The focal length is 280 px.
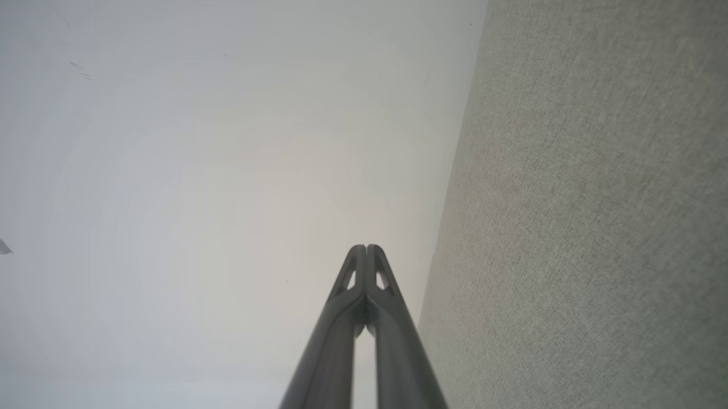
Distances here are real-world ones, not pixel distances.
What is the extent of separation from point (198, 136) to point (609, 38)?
582 millimetres

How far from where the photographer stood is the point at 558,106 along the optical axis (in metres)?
0.174

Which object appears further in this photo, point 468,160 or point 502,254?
point 468,160

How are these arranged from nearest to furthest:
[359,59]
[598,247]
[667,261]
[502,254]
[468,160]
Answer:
[667,261]
[598,247]
[502,254]
[468,160]
[359,59]

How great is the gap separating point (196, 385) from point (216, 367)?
107 mm

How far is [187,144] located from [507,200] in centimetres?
55.1

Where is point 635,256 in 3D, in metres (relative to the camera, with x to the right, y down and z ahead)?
(0.124, 0.023, 0.124)

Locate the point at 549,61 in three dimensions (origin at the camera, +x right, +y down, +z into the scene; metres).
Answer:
(0.122, -0.095, 0.182)

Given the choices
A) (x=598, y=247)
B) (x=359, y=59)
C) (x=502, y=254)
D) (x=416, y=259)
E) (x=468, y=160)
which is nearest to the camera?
(x=598, y=247)

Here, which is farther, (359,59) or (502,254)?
(359,59)

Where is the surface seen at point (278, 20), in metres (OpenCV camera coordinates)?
(-0.138, -0.299, 0.446)

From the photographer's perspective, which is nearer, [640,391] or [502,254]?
[640,391]

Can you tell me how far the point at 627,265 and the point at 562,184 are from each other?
5.8cm

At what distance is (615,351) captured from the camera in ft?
0.439

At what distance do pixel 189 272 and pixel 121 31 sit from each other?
1.669 feet

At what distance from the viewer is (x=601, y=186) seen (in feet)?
0.466

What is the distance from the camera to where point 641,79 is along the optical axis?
0.393ft

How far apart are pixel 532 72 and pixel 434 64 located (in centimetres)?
32.9

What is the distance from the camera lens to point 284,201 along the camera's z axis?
588 millimetres

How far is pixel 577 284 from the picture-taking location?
15.7cm

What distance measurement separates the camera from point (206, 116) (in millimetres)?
505

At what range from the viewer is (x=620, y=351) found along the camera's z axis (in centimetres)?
13.2

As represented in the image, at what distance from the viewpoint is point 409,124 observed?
53.5cm
